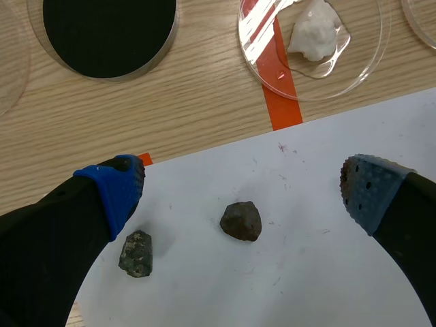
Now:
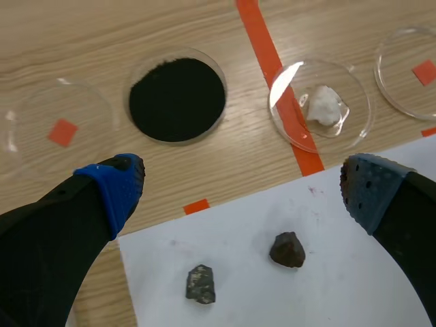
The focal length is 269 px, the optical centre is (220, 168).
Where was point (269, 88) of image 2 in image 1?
[241, 1]
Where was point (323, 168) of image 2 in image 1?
[301, 121]
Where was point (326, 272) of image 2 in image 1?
[286, 246]
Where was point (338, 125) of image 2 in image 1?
[330, 61]
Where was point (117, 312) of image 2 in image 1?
hidden
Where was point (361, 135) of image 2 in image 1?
[360, 78]
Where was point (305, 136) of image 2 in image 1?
[283, 76]
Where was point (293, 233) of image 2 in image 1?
[249, 202]
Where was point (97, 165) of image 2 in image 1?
on the gripper
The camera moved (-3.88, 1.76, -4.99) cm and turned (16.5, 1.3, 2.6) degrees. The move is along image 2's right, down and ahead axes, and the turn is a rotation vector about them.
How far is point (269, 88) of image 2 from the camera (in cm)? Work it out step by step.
In image 1: (241, 1)
Lens distortion: small
With the camera's turn undone = (241, 1) rotated by (-16.5, -1.3, -2.6) degrees = (228, 94)
Shift in x = 228 - 269 = -41 px
Pixels from centre = 228 - 220 = 8 px
Depth = (focal length * move right - pixels from centre * move ahead) / shift = (269 * (-3.88) - 8 * (-4.99)) / (-41) = (-1043.72 - (-39.92)) / (-41) = -1003.8 / (-41) = 24.5 cm
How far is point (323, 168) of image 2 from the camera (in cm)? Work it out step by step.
In image 1: (301, 121)
Lens distortion: small
With the camera's turn undone = (301, 121) rotated by (-16.5, -1.3, -2.6) degrees = (293, 196)
Shift in x = 293 - 323 = -30 px
Pixels from centre = 293 - 220 = 73 px
Depth = (focal length * move right - pixels from centre * move ahead) / shift = (269 * (-3.88) - 73 * (-4.99)) / (-30) = (-1043.72 - (-364.27)) / (-30) = -679.45 / (-30) = 22.6 cm
